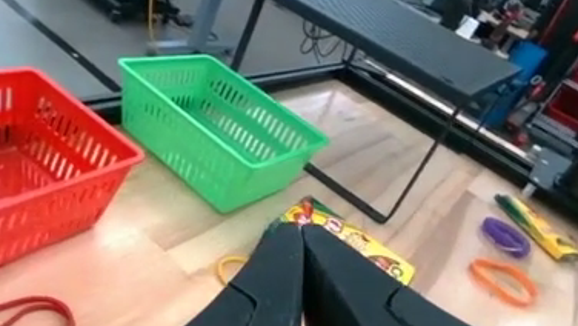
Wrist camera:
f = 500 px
> Camera distance of the spot at pixel (503, 146) in centimeters? Round it.
76 cm
> Can you tell how far the spot at pixel (297, 137) is from the camera in centimeters? Round it.
43 cm
> Would you say the spot at pixel (86, 322) lies more than 40 cm from where the camera is?
no
> need distance the spot at pixel (86, 322) to the spot at pixel (503, 146)
Give it in centimeters. Round it.
68 cm
> Determine the distance from the spot at pixel (374, 180) to the spot at pixel (484, 285). Give it in centimeters. Round it.
15 cm
